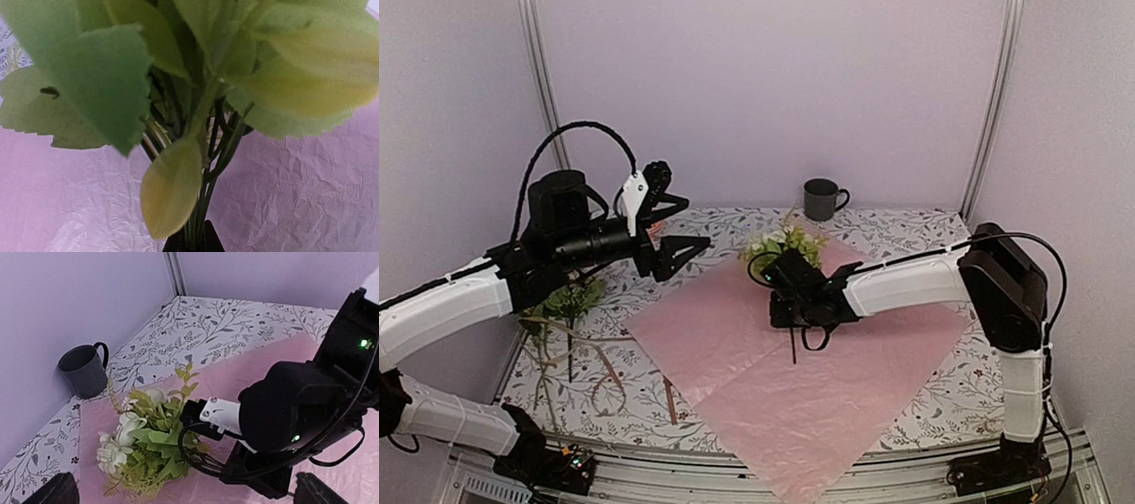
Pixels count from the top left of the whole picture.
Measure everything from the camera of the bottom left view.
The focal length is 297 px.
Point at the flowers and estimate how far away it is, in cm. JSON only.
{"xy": [143, 441], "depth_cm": 35.3}
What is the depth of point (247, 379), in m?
0.57
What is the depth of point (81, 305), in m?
0.66
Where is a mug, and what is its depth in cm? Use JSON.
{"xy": [84, 370], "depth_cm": 57.9}
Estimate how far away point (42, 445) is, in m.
0.53
